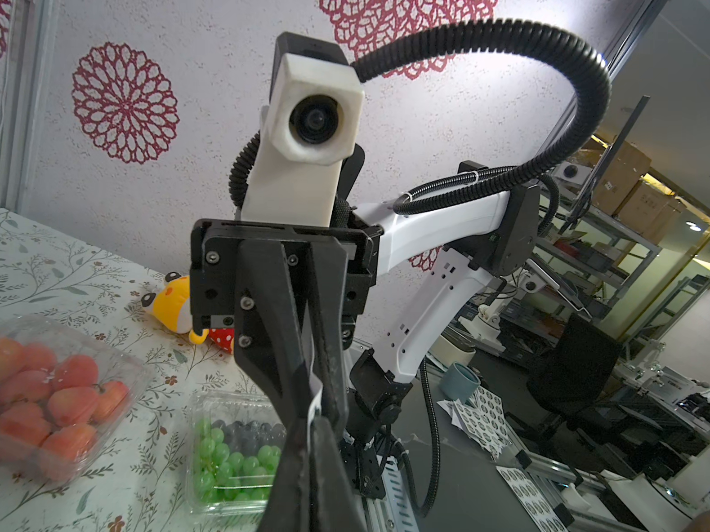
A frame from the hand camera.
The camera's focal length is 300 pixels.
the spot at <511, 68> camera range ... 663 millimetres.
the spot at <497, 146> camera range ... 718 millimetres.
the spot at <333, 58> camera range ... 120 millimetres.
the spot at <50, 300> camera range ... 415 millimetres.
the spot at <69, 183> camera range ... 562 millimetres.
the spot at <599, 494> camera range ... 815 millimetres.
